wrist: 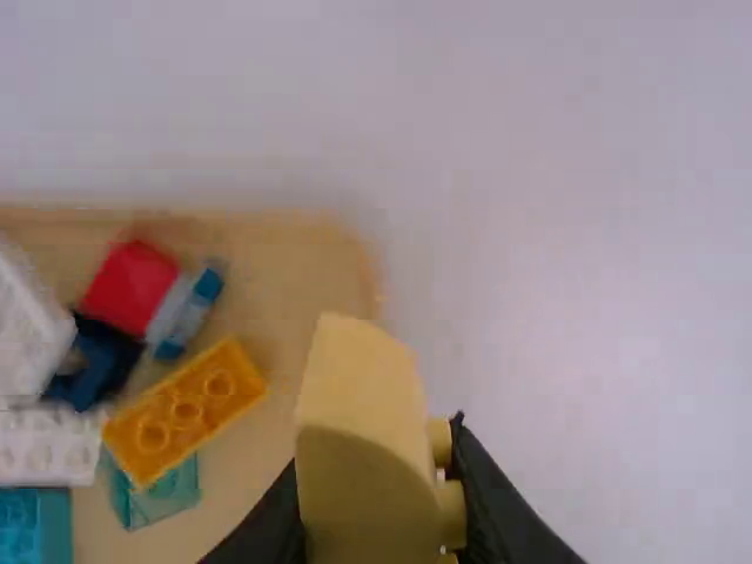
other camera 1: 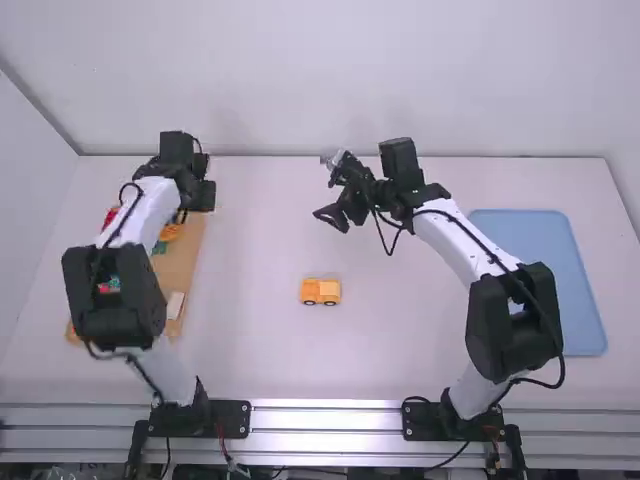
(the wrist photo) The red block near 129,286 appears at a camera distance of 19.4 centimetres.
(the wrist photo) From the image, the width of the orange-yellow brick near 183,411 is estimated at 3.2 centimetres.
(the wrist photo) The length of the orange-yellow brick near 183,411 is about 7.2 centimetres.
